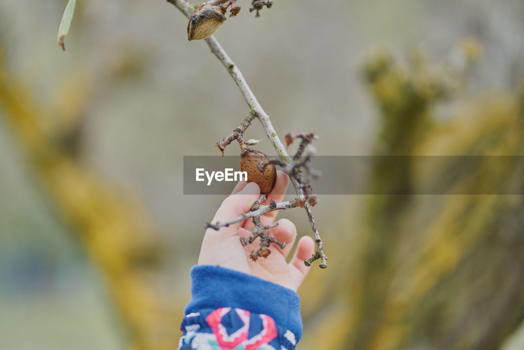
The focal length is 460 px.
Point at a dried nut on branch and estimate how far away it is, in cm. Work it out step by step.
Position in the image: (256, 173)
Edges: (243, 149), (272, 190)
Apparent size = sqrt((272 - 243)^2 + (190 - 149)^2) = 50 px
True size: about 3.3 cm
Distance = focal length * true size / apparent size = 460 * 3.3 / 50 = 30.4 cm
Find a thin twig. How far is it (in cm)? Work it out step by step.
Position in the image: (254, 213)
Edges: (206, 227), (295, 201)
Apparent size = sqrt((295 - 206)^2 + (227 - 201)^2) = 93 px
True size: about 5.3 cm
Distance = focal length * true size / apparent size = 460 * 5.3 / 93 = 26.2 cm
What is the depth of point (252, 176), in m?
0.30
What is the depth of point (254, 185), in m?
0.30
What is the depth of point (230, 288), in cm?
31.0
